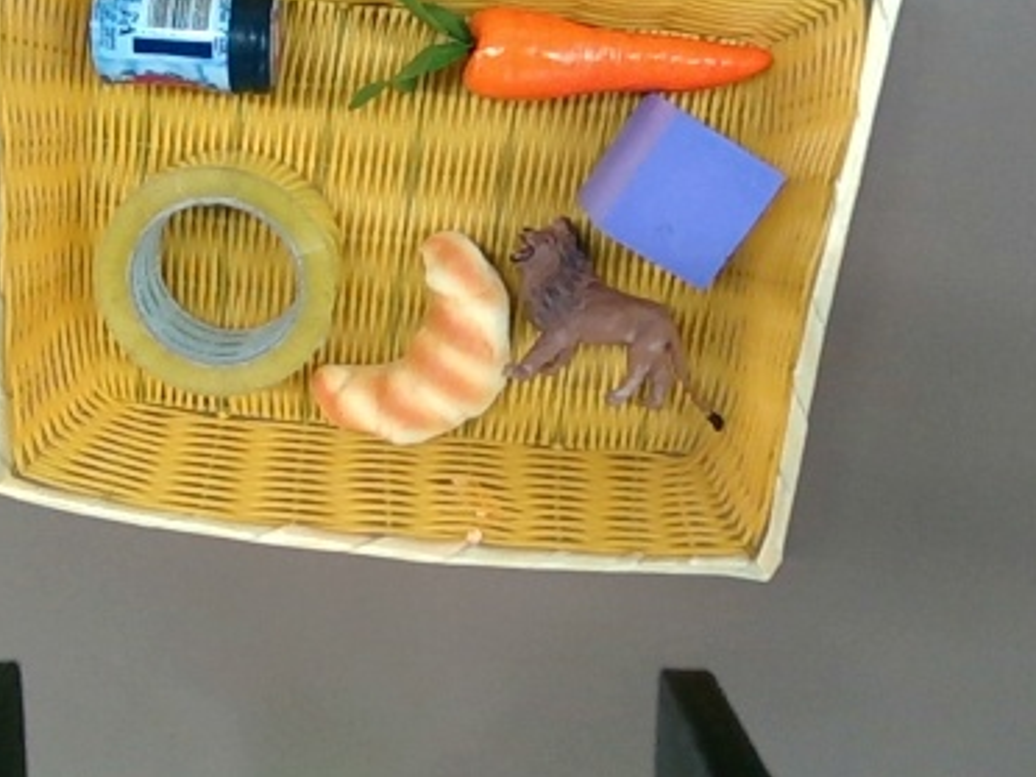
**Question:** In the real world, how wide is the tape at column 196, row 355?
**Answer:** 0.114 meters

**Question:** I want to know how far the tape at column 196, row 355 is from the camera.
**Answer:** 0.523 meters

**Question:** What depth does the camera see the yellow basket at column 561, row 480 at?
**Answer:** 0.558 meters

